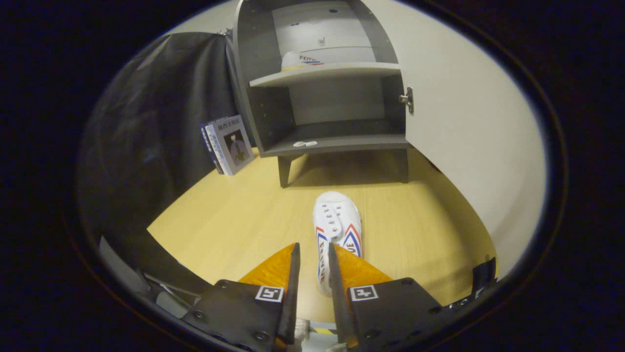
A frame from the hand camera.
| farther object (the spot at (x=419, y=172) | the shoe cabinet) | The spot at (x=419, y=172). |
| white shoe position in the image | (x=337, y=230) |
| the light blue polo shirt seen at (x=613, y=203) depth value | No light blue polo shirt in view. |
| point-to-point distance the spot at (x=410, y=227)–the spot at (x=434, y=227) | 5.6cm. |
